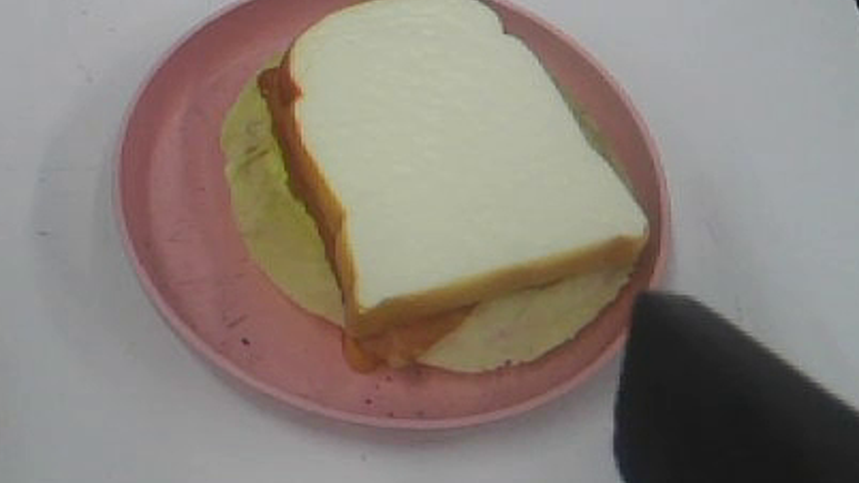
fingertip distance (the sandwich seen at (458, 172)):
26.0 cm.
